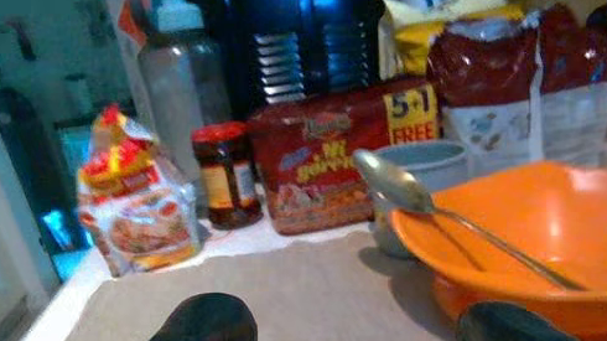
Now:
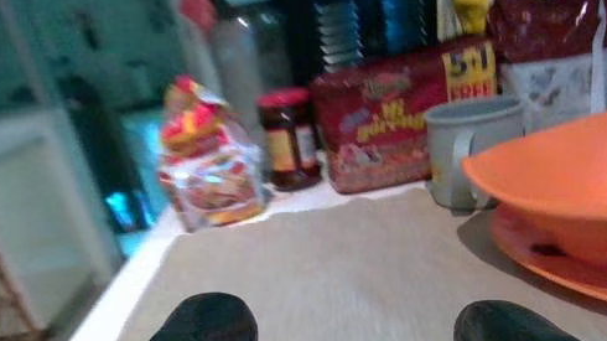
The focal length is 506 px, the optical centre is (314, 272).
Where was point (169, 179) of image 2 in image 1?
[92, 220]
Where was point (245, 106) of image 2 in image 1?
[181, 138]
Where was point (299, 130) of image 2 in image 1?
[237, 167]
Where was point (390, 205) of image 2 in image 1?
[332, 250]
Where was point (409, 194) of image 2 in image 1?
[352, 237]
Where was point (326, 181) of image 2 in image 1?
[267, 219]
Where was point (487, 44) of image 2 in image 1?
[428, 85]
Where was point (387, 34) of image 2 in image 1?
[329, 67]
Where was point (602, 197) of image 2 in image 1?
[544, 253]
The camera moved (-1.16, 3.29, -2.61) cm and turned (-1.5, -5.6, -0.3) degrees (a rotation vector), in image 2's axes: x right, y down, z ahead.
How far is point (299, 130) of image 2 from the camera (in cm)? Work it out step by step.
Match in image 1: (237, 167)
Lens distortion: small
Without the rotation = (237, 167) rotated by (1.5, 5.6, 0.3) degrees = (287, 154)
Shift in y = 154 − 130 = 24 px
Pixels from centre = 154 − 272 = -118 px
Depth = (focal length × move down − pixels from centre × move ahead) / shift = (506 × 3.29 − (-118) × (-2.61)) / 24 = (1664.74 − 307.98) / 24 = 1356.76 / 24 = 56.5 cm
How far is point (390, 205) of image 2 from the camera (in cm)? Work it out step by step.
Match in image 1: (332, 250)
Lens distortion: small
Without the rotation = (332, 250) rotated by (1.5, 5.6, 0.3) degrees = (382, 237)
Shift in y = 237 − 205 = 32 px
Pixels from centre = 237 − 272 = -35 px
Depth = (focal length × move down − pixels from centre × move ahead) / shift = (506 × 3.29 − (-35) × (-2.61)) / 32 = (1664.74 − 91.35) / 32 = 1573.39 / 32 = 49.2 cm
